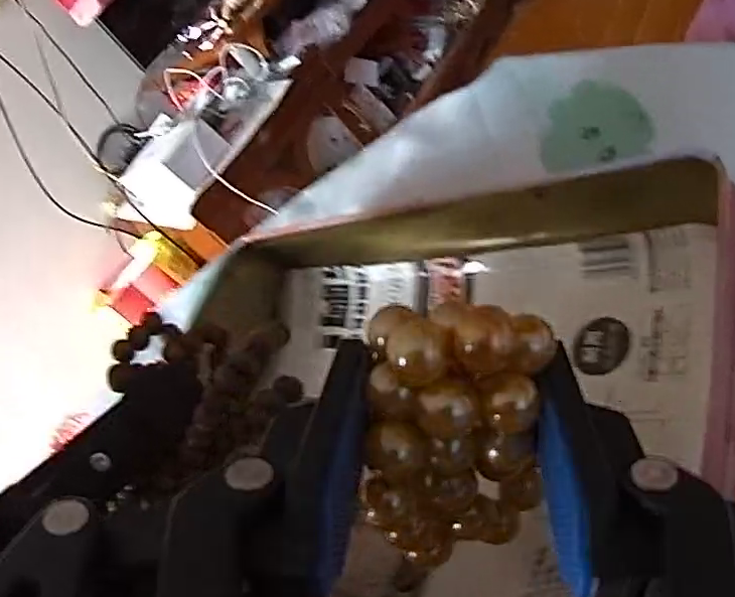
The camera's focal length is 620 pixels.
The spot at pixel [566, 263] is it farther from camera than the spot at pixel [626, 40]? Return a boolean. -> False
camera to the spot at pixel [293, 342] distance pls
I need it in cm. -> About 26.2 cm.
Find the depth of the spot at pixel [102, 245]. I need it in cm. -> 140.2 cm.
